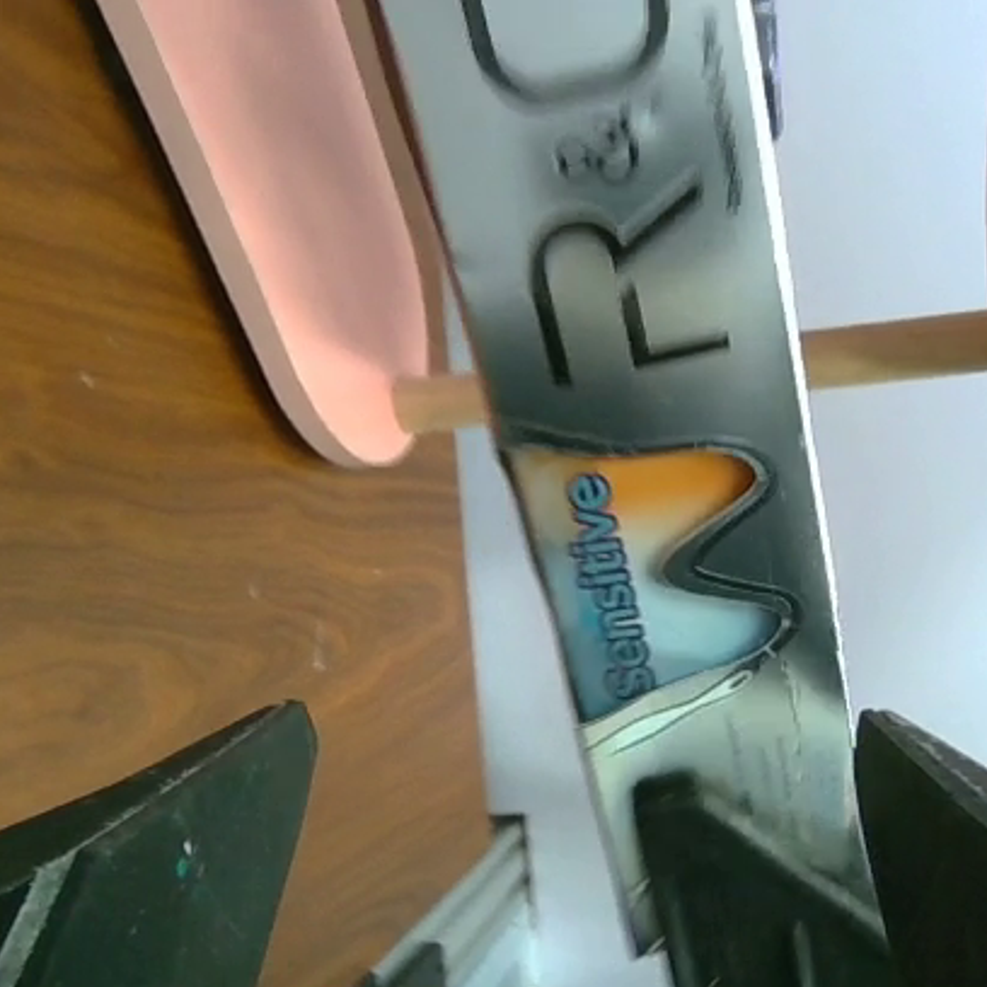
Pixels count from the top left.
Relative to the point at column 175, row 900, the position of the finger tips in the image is higher.
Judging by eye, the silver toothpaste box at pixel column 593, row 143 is 12.6cm from the camera.
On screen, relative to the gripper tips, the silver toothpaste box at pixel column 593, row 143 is higher.
